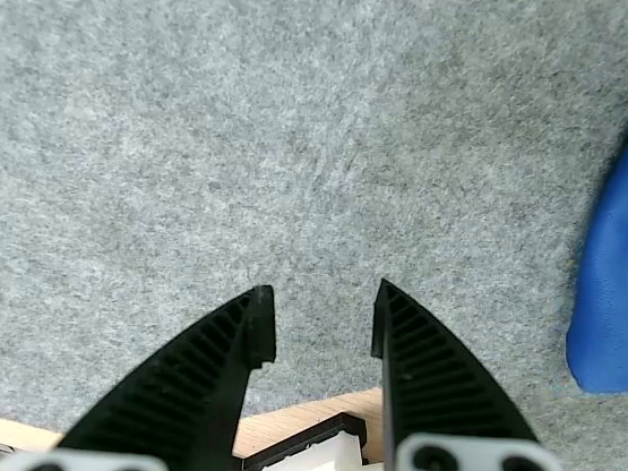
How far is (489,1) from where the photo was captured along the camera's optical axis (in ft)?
0.534

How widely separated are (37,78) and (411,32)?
0.124 metres

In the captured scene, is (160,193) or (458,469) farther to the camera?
(160,193)

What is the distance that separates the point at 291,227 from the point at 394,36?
7.7 cm

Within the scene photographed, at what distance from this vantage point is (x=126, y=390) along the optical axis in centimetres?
9.2

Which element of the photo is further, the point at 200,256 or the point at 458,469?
the point at 200,256

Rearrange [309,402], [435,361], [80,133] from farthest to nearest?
[309,402], [80,133], [435,361]

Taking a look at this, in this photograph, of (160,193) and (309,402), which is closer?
(160,193)

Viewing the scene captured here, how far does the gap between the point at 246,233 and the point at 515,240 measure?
106mm

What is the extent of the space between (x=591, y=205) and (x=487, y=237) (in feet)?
0.130

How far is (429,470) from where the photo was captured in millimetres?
75

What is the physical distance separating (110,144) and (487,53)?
13.3 cm

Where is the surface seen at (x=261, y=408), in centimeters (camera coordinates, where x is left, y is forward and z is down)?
(2.4, 24.0, 8.0)

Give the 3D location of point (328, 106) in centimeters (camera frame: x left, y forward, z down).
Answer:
(-0.5, 17.6, -4.4)

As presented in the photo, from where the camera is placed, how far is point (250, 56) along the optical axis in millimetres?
167

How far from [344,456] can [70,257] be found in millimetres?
153

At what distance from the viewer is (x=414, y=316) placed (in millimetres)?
114

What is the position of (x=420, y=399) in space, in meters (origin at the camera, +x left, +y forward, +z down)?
(-0.018, 0.090, 0.028)

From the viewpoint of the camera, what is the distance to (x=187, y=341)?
4.21 inches

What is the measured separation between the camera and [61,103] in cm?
17.2

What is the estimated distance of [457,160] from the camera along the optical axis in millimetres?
189

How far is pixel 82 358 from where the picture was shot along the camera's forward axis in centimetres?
22.7

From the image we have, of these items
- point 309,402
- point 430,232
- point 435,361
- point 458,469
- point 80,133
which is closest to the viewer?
point 458,469
